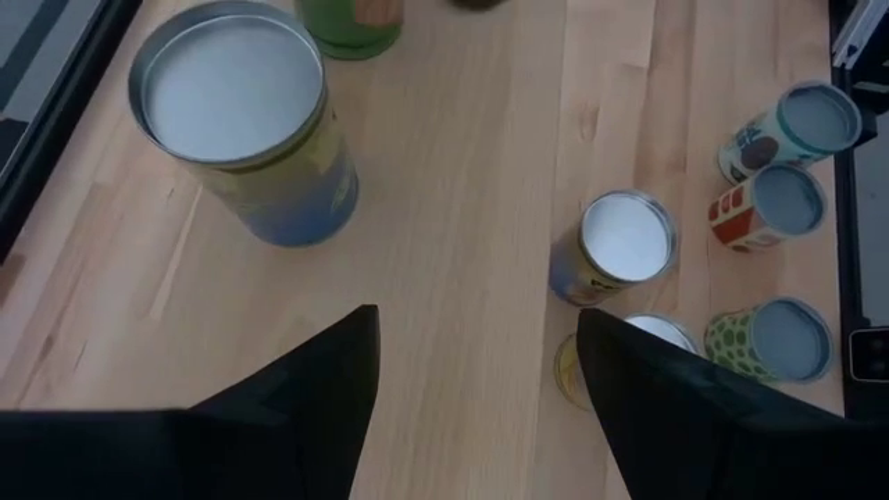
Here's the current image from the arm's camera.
> Should a rope on the silver-topped can at (807, 129) be pulled rightwards to centre it in the frame?
no
> Which side of centre, left or right, is the only one the green-dotted can at (767, 340) is absent from?
left
> Hit the green-dotted can at (767, 340) from its right side, as seen in the image: would it move toward the picture's middle?
yes
